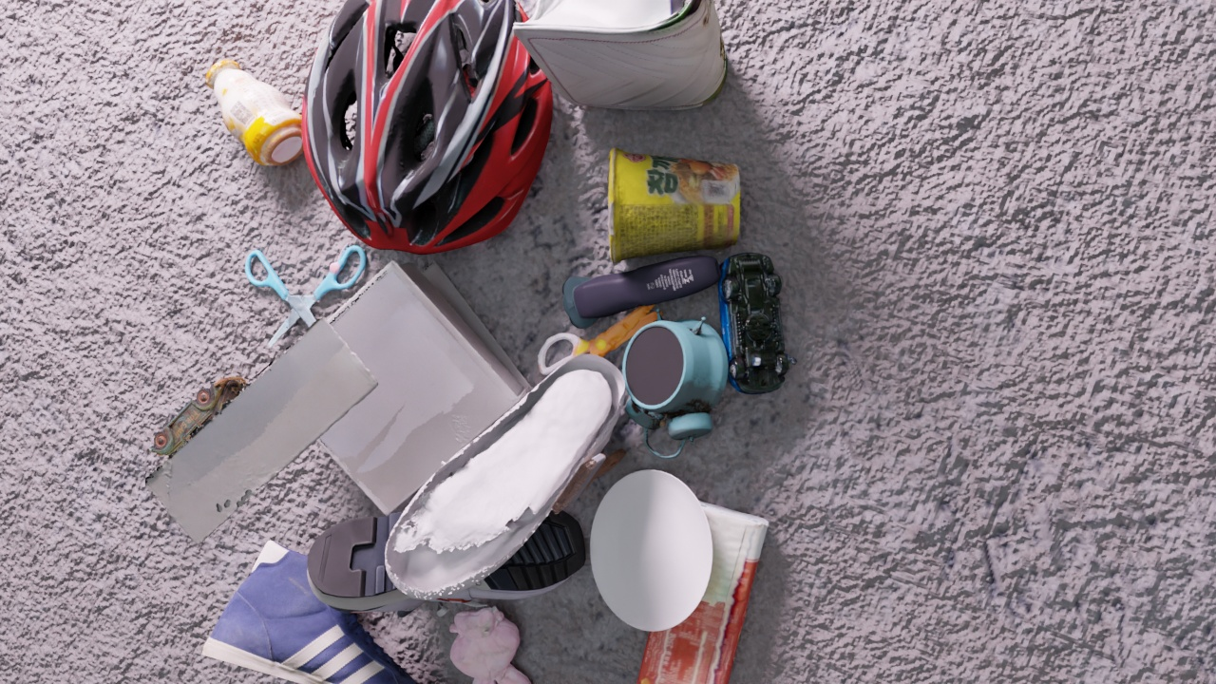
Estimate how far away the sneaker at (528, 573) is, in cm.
76.7
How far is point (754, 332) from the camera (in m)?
0.720
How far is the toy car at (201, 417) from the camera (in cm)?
85.4
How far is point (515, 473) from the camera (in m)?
0.677
